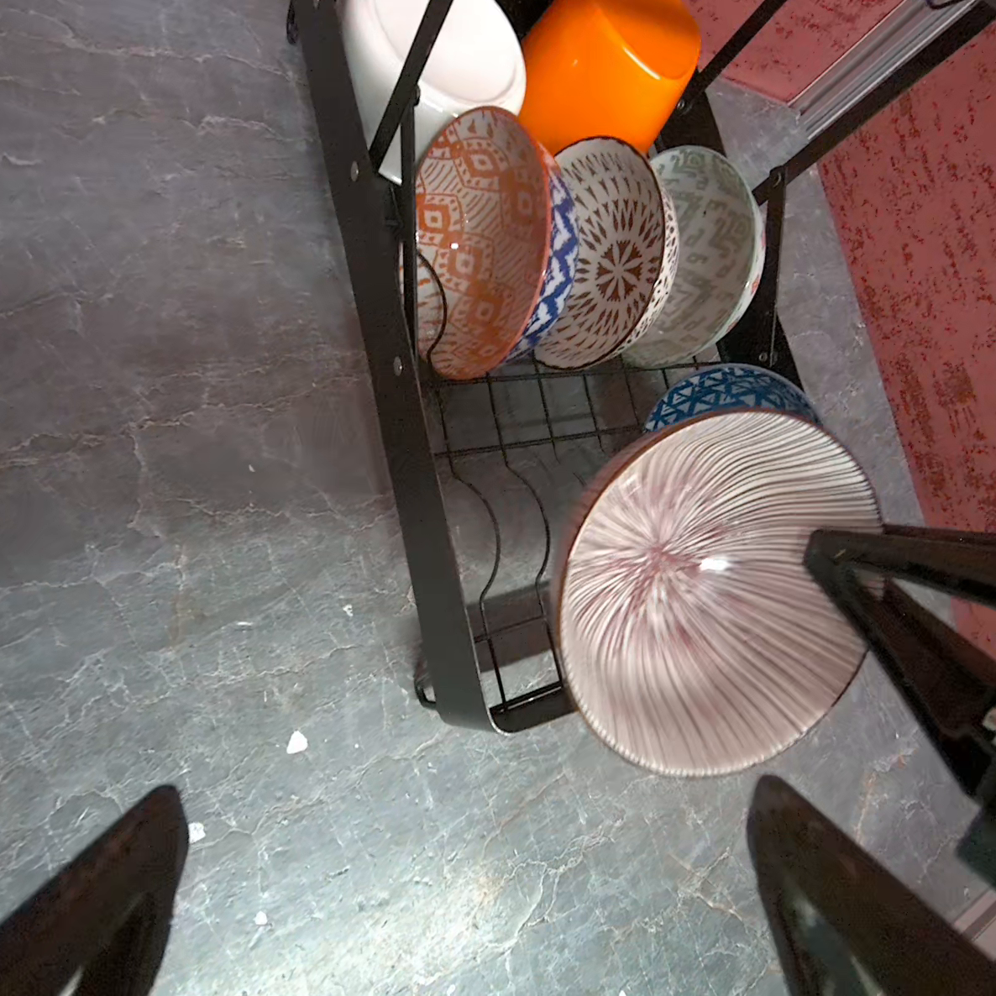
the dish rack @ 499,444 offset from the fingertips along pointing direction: 24.2 centimeters.
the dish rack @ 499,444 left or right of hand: Right.
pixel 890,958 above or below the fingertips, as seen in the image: Below.
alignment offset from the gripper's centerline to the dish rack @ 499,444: Right by 2.2 centimeters, then down by 3.8 centimeters.
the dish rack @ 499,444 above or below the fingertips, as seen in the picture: Above.
